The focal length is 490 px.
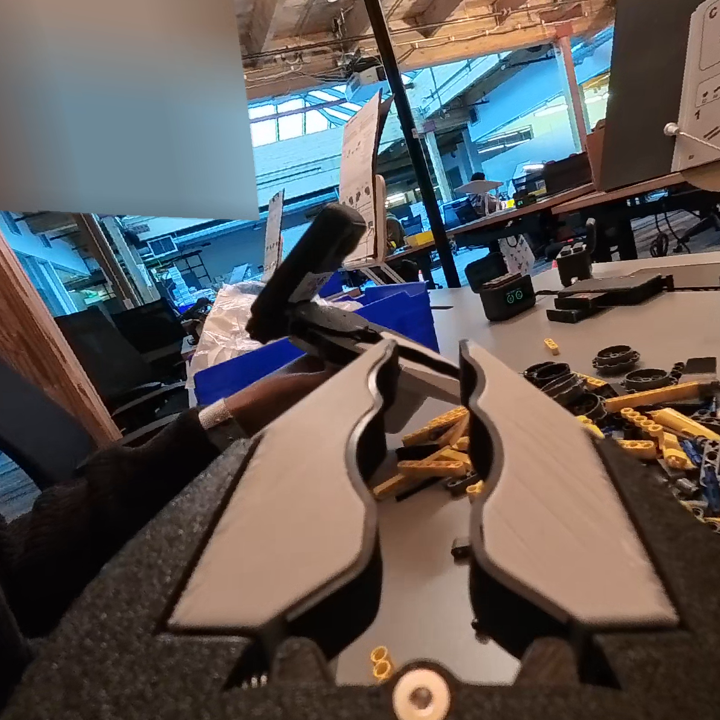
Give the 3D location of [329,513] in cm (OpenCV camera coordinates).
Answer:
(-0.4, 2.5, 7.9)

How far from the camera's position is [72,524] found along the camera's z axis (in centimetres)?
43.5

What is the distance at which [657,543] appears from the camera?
66 millimetres

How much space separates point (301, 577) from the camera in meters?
0.069

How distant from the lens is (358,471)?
0.091m

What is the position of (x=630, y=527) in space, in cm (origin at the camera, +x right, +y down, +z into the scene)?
(4.3, 2.7, 7.0)

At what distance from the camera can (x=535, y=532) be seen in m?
0.071

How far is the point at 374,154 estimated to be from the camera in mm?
1373

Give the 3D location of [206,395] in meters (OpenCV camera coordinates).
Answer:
(-0.150, 0.039, 0.526)

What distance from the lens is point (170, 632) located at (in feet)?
0.214

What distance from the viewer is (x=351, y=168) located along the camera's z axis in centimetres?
153.9

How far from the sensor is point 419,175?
1.757 m
